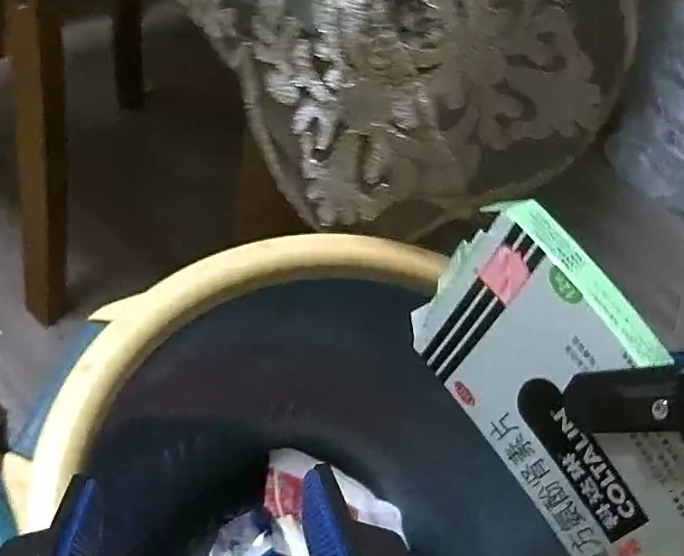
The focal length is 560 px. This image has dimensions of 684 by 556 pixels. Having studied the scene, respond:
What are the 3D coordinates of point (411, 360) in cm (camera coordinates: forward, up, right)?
(30.3, -4.4, 3.9)

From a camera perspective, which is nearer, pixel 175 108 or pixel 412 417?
pixel 412 417

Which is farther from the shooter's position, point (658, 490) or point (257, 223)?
point (257, 223)

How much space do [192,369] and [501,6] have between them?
202 mm

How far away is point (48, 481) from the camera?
0.504 feet

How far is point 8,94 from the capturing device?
86.9cm

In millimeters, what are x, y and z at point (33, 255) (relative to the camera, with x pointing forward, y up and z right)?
(482, 28, -296)

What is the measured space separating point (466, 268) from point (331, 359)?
13.4 centimetres

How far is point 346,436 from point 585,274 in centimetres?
23.2

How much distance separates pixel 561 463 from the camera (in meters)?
0.174

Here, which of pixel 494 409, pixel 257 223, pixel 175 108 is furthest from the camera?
pixel 175 108

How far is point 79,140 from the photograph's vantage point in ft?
2.586

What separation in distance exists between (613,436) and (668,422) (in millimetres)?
29

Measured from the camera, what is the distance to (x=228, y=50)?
273mm

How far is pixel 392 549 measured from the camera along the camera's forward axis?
8.9 centimetres

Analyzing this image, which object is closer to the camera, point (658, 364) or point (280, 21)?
point (658, 364)

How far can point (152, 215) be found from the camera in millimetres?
688

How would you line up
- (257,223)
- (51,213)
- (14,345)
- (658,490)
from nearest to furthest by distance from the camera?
(658,490) < (257,223) < (51,213) < (14,345)

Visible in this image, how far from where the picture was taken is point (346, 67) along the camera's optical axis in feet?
0.720

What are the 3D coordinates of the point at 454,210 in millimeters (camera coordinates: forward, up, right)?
(264, 33, 55)

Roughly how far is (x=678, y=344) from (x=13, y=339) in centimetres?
91.5

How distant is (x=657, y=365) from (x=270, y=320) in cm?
17.9

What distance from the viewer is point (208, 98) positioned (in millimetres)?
950
